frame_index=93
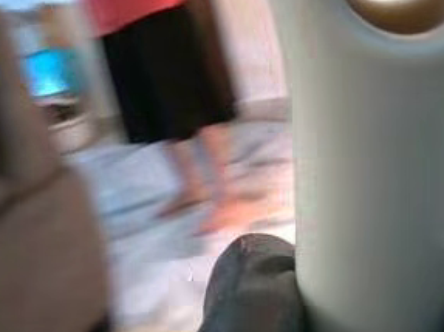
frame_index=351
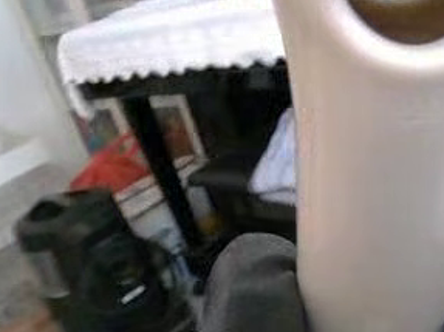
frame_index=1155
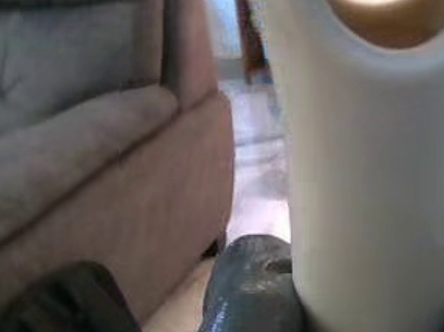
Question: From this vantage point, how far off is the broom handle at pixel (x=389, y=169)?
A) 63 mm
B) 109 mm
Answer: A

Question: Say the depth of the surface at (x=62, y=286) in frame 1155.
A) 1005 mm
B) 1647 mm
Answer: A

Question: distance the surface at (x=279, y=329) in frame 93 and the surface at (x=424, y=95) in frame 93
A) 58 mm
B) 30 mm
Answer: B

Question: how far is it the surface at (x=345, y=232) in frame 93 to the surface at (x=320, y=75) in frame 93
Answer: 18 mm

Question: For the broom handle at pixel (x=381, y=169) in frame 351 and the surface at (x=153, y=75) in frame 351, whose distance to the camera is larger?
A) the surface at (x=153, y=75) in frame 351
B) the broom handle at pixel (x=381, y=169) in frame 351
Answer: A

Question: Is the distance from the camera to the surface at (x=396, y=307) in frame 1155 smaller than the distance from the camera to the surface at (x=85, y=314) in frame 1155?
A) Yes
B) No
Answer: A

